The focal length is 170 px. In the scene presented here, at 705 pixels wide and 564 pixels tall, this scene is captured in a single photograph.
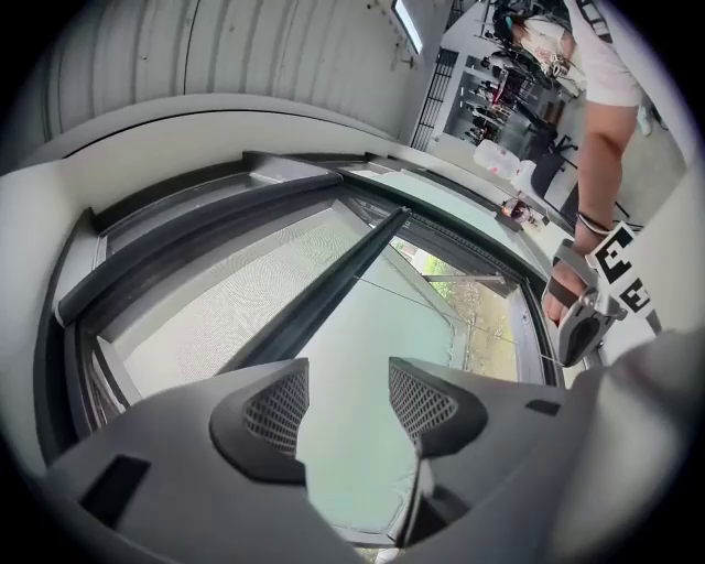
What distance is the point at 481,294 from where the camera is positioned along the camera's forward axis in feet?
1.878

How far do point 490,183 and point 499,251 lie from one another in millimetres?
2743

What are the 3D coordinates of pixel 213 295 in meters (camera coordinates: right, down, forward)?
(-0.294, 0.034, 0.297)

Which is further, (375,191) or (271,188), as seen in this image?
(375,191)

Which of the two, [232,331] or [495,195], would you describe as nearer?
[232,331]

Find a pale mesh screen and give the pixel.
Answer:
[215, 302]

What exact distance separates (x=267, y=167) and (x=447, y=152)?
2.886 metres

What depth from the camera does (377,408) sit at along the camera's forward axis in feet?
1.107

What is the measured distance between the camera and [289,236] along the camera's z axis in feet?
1.555

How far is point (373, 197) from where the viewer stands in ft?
1.850

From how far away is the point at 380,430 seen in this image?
1.015 feet

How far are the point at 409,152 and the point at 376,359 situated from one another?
3.287 meters

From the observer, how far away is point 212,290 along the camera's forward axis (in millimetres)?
300

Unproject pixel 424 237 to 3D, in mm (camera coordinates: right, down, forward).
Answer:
(267, -154, 559)

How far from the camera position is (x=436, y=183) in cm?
169.5

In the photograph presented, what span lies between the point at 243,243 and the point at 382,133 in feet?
9.910

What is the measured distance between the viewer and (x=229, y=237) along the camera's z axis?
0.308 m

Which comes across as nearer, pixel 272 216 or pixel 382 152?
pixel 272 216
